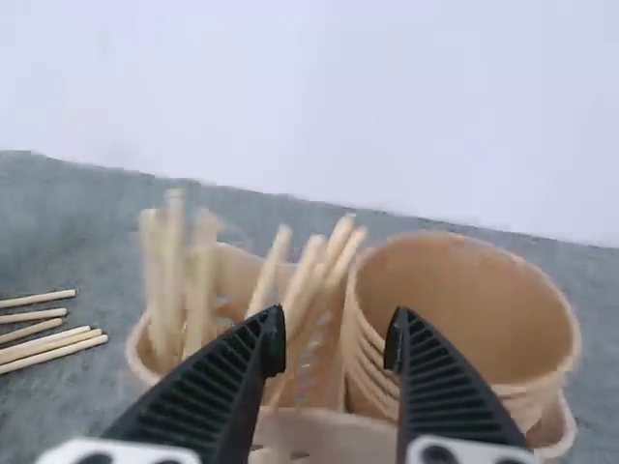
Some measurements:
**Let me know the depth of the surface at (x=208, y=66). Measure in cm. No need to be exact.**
45 centimetres.

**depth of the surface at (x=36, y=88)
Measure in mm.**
468 millimetres.

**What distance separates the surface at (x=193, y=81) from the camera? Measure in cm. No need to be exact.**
46 centimetres.

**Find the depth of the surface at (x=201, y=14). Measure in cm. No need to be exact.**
42 centimetres.

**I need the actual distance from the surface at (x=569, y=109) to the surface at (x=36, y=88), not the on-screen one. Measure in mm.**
567 millimetres.

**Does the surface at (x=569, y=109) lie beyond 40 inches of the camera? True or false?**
False.

